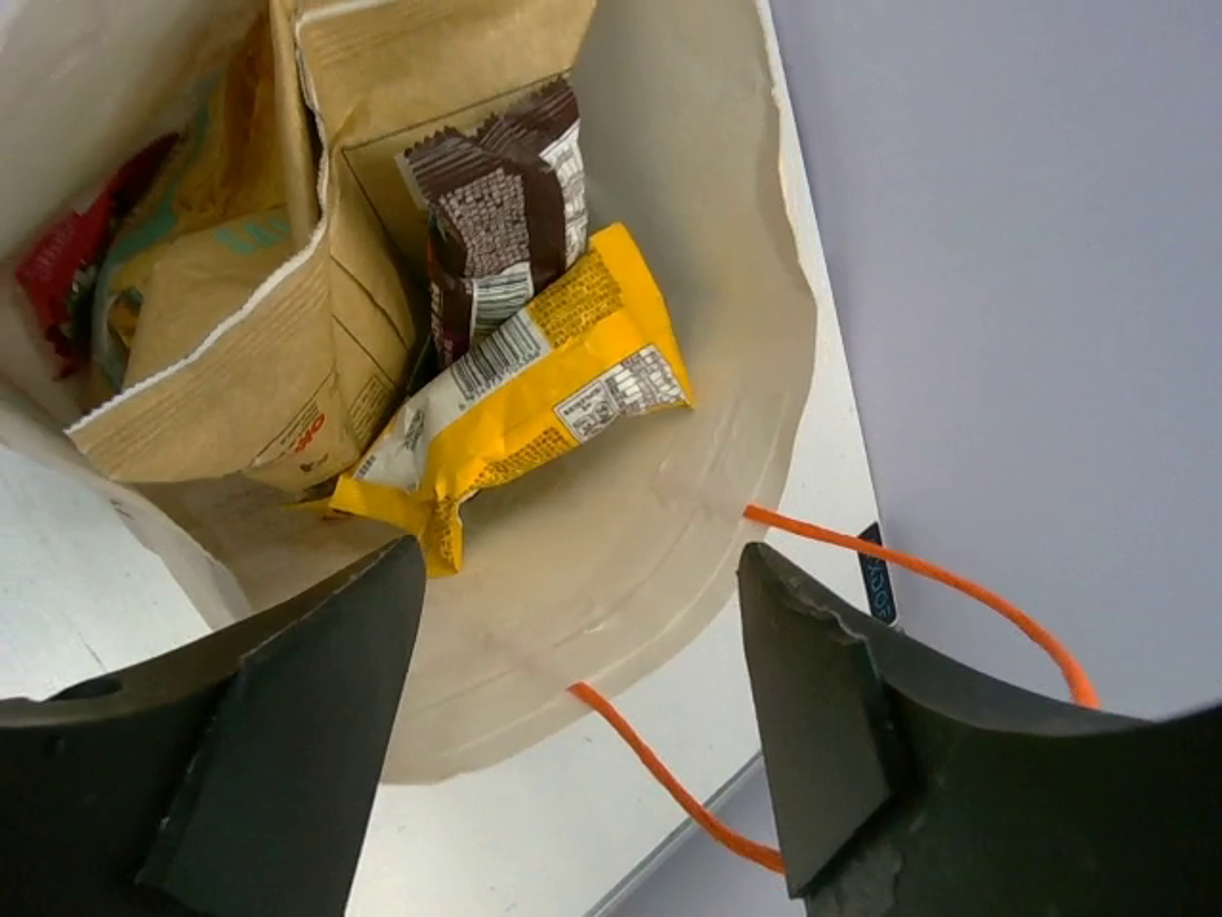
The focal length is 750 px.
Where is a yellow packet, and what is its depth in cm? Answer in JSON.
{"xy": [587, 354], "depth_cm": 22.6}
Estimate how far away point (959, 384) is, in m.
0.559
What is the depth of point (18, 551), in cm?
32.6
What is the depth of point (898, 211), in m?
0.534
